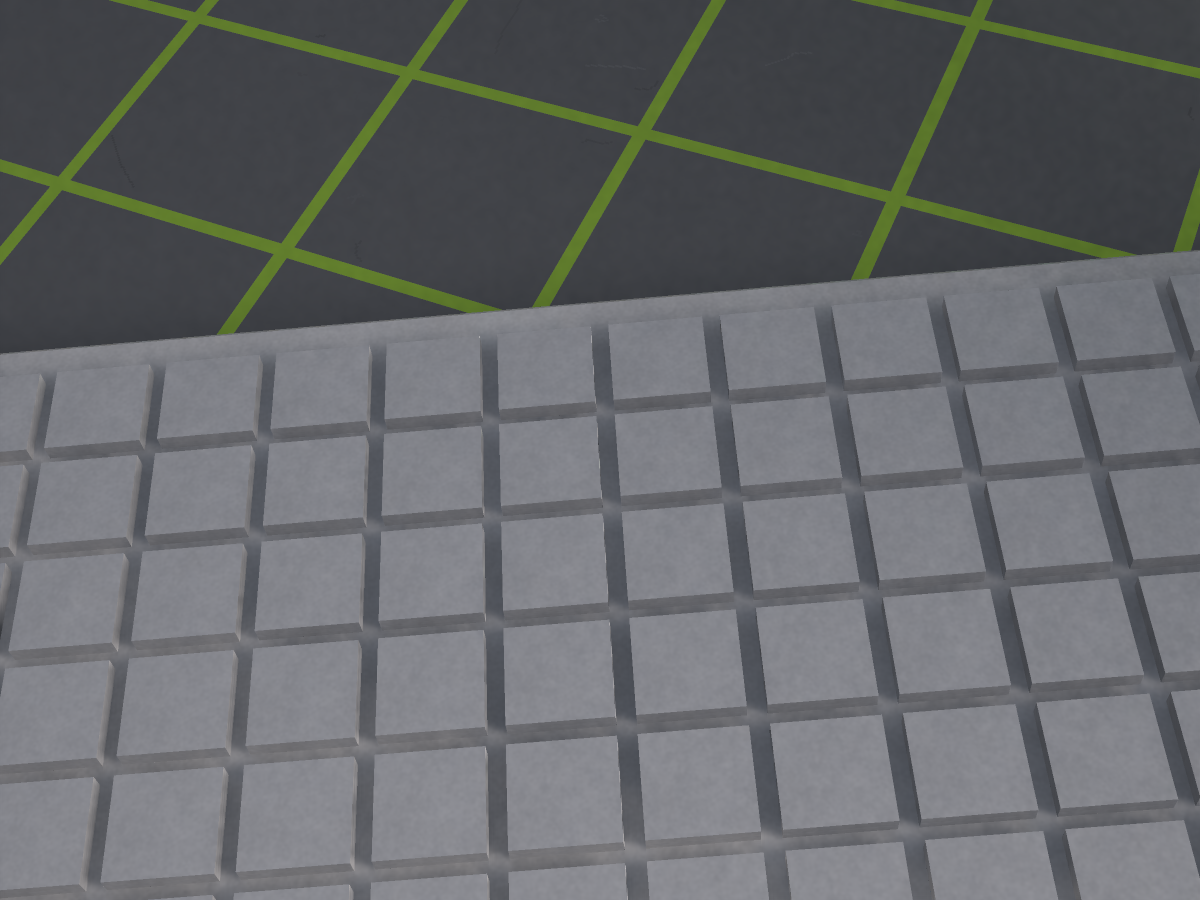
Could you estimate how far the spot at pixel <744, 335> is from the camera in millimeters? Return JSON.
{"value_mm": 274}
Give me the range from the camera to the spot at pixel <766, 425>. (in millimeters) Return JSON.
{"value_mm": 263}
Please report the distance between the lens and the spot at pixel <931, 663>. (in millimeters) Return JSON.
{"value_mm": 237}
Along the viewing direction, how far away is the spot at pixel <289, 332> in millimeters? Return JSON.
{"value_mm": 286}
